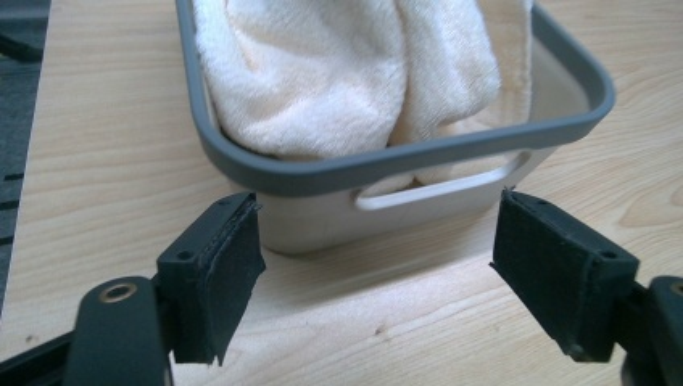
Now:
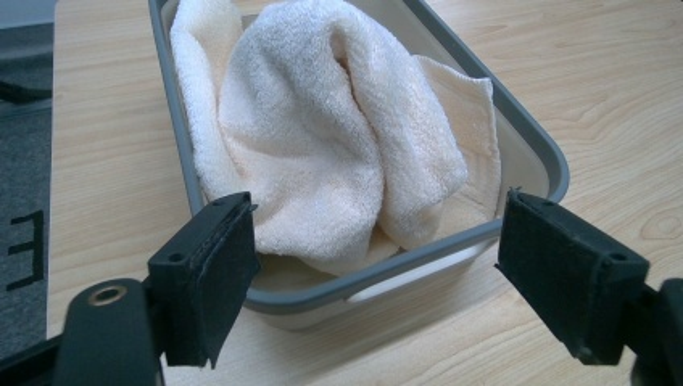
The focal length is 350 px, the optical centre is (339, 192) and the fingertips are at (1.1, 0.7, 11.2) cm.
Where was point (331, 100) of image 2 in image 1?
out of view
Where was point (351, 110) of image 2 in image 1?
out of view
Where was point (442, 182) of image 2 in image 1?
[471, 90]
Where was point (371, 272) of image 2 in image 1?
[390, 153]
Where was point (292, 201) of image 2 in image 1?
[301, 101]
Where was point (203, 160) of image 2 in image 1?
[206, 37]
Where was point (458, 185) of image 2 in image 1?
[488, 97]
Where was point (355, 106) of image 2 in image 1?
out of view
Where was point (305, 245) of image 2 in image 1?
[313, 138]
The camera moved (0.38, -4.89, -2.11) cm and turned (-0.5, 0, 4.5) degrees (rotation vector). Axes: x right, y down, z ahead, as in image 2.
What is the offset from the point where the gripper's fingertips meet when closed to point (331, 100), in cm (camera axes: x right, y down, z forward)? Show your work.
Same point in image 1: out of view, so can't triangulate
Depth by eye ~ 15.6 cm
Right of the camera = (x - centre x) * depth / focal length = (331 - 339) * 15.6 / 350 = -0.4 cm
Down from the camera = (y - centre y) * depth / focal length = (100 - 192) * 15.6 / 350 = -4.1 cm
From the fingertips = (right, down, depth) - fingertips = (-0.4, -4.1, 15.6) - (1.1, 0.7, 11.2) = (-1.5, -4.8, 4.4) cm
Between the fingers? no
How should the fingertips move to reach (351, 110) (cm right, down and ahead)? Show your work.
Same point in image 1: out of view, so can't triangulate
Depth by eye ~ 16.1 cm
Right of the camera = (x - centre x) * depth / focal length = (351 - 339) * 16.1 / 350 = 0.6 cm
Down from the camera = (y - centre y) * depth / focal length = (110 - 192) * 16.1 / 350 = -3.8 cm
From the fingertips = (right, down, depth) - fingertips = (0.6, -3.8, 16.1) - (1.1, 0.7, 11.2) = (-0.5, -4.5, 4.9) cm
Between the fingers? no
